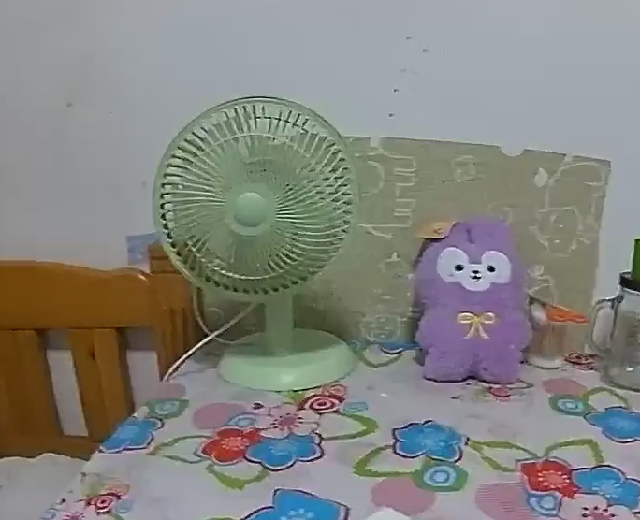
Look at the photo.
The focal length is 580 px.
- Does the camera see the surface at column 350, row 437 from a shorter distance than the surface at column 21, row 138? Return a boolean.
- True
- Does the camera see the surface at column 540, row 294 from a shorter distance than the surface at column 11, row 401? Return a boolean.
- True
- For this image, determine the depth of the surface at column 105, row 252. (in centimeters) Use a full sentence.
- From where the picture was taken, the surface at column 105, row 252 is about 85.4 centimetres away.
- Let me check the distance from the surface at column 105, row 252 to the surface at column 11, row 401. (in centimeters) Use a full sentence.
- A straight line from the surface at column 105, row 252 to the surface at column 11, row 401 would be 32.7 centimetres long.
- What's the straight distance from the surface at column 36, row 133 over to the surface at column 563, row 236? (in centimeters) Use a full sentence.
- The estimated distance from the surface at column 563, row 236 to the surface at column 36, row 133 is 81.8 centimetres.
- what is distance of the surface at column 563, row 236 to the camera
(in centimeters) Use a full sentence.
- The surface at column 563, row 236 has a depth from the camera of 74.5 centimetres.
